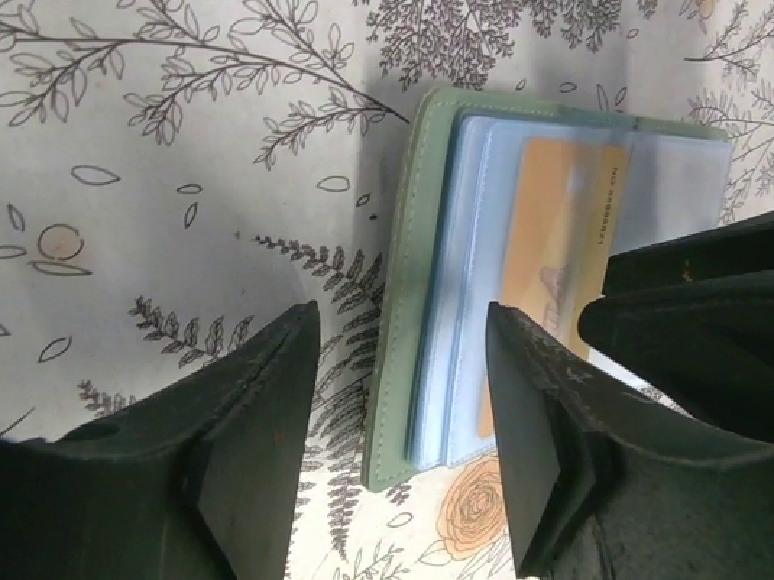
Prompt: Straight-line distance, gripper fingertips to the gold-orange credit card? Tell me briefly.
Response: Measured from the fingertips, the gold-orange credit card is 6.7cm away.

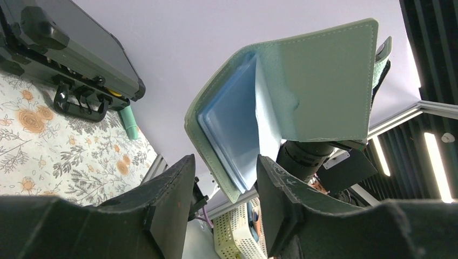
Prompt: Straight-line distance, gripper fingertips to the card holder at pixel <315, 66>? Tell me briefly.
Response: Measured from the fingertips, the card holder at pixel <315, 66> is 9.2cm away.

